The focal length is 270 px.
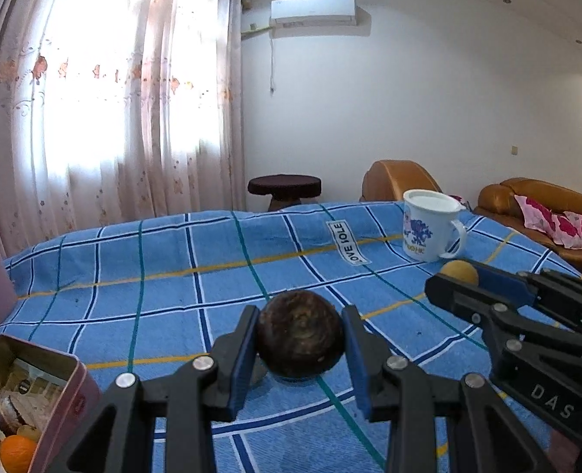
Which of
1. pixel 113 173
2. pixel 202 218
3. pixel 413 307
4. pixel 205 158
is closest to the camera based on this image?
pixel 413 307

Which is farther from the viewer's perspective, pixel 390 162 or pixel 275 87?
pixel 275 87

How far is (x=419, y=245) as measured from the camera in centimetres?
38.2

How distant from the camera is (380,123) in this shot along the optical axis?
220.9cm

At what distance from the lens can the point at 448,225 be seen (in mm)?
350

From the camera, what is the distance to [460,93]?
1912 mm

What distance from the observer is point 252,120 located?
7.945ft

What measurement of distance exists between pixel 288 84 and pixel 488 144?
208.4cm

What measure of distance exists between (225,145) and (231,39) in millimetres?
1063

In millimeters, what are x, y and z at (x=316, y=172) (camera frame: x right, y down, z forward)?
(243, -615, 2489)

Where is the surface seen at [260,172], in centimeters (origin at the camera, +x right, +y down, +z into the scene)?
(-30.3, -63.9, 257.0)

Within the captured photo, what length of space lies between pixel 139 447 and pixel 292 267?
1.062 feet

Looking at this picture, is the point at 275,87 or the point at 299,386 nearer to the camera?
the point at 299,386

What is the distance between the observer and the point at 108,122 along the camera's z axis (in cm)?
98.2

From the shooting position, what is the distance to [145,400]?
61 mm

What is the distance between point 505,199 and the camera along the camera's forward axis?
183.0 centimetres

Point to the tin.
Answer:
[27, 387]

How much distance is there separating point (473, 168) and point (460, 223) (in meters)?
2.462
